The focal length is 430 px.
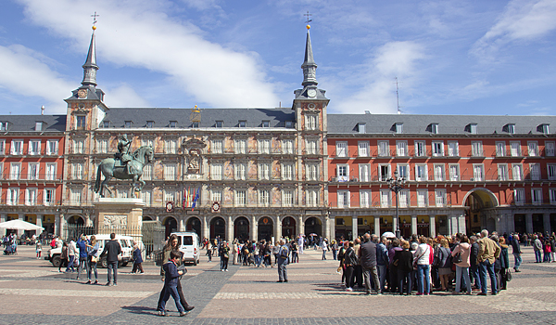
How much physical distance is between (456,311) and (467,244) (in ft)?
10.3

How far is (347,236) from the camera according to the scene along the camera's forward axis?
54938 mm

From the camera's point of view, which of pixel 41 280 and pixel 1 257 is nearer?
pixel 41 280

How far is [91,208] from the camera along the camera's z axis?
52.5 meters

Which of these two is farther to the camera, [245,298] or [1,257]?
[1,257]

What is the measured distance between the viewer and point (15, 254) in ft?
107

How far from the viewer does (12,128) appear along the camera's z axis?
185 ft

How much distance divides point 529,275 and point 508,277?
593 cm

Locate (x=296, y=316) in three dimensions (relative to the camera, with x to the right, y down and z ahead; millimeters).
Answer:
(402, 3414, 9641)

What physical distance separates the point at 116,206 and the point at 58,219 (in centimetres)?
3662

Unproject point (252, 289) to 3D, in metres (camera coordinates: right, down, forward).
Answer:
(-0.85, 4.22, 14.44)

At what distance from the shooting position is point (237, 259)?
30.1m

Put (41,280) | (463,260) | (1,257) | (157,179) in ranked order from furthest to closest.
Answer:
(157,179), (1,257), (41,280), (463,260)

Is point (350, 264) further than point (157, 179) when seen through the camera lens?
No

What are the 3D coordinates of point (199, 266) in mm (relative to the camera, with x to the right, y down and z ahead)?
(-4557, 6013, 25203)

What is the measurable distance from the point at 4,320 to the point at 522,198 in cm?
5798

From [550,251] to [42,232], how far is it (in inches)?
2077

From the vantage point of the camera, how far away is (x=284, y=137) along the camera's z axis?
5459cm

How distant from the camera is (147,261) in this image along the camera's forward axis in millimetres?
23859

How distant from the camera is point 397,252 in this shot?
1279 cm

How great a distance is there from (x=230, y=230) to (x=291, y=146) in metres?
12.9

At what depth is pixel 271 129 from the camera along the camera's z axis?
5475 centimetres

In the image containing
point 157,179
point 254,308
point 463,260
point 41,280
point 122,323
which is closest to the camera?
point 122,323
